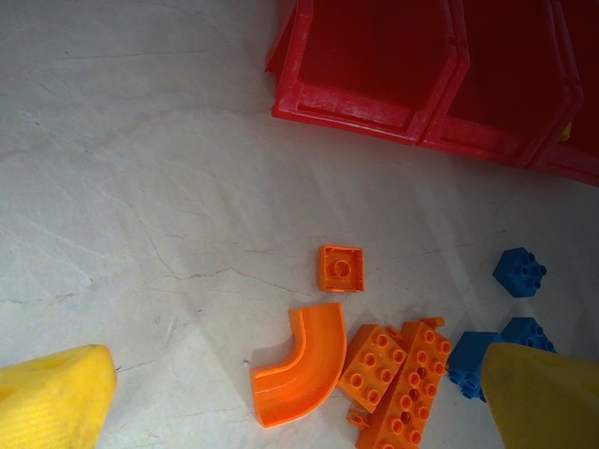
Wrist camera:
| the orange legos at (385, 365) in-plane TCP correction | right 2 inches, down 5 inches |
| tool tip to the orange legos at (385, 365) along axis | 4 inches |
